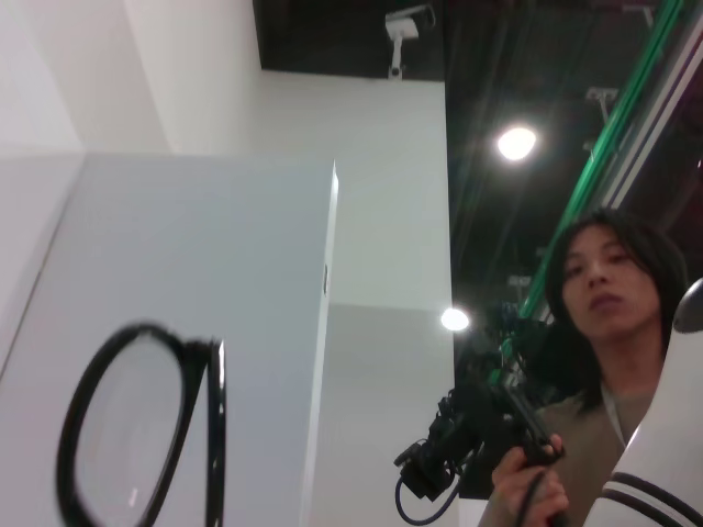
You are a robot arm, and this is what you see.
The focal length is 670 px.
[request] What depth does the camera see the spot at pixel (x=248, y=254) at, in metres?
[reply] 0.912 m
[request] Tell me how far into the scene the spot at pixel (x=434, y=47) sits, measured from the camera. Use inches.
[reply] 104.8 in
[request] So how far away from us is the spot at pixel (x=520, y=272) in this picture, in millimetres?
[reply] 5063 mm
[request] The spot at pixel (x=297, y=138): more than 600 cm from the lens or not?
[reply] no
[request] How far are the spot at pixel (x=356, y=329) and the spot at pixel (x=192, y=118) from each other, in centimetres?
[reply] 79.5 cm
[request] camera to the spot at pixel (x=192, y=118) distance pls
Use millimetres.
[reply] 1690 mm
